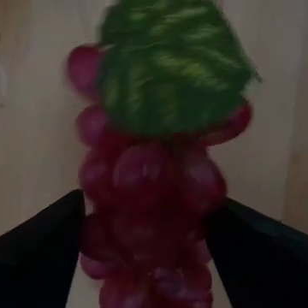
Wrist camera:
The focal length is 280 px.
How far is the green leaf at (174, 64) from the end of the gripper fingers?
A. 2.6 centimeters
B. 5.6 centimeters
B
